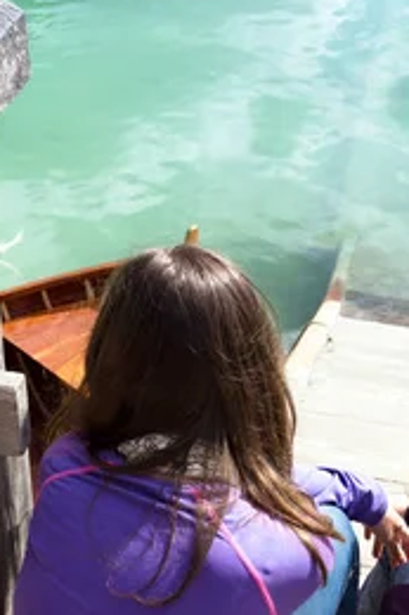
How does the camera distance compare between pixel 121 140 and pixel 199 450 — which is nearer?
pixel 199 450

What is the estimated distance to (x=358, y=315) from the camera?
6.74m

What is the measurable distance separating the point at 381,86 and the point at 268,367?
9.82m

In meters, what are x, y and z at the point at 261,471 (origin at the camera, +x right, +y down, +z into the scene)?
(0.08, 0.23, 1.63)

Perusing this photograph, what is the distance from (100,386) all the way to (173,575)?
284 millimetres

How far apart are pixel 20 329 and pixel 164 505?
167 inches

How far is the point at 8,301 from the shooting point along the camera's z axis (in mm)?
5893

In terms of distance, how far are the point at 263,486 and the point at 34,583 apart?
1.15 ft

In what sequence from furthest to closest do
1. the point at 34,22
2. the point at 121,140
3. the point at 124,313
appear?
1. the point at 34,22
2. the point at 121,140
3. the point at 124,313

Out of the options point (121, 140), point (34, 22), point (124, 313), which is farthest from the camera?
point (34, 22)

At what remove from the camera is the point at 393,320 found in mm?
6737

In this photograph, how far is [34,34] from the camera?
11.9 metres

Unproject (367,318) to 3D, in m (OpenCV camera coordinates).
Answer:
(0.95, 0.06, 6.74)

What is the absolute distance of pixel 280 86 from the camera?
36.4 feet

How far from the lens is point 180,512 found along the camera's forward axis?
1.55 m

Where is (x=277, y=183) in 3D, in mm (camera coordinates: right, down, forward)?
(605, -1024, 9403)

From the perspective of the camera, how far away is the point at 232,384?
1.58 meters

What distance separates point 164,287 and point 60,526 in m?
0.36

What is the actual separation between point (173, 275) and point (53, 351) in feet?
13.2

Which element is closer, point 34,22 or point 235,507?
point 235,507

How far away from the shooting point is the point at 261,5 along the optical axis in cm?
1288

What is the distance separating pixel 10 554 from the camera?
7.10ft
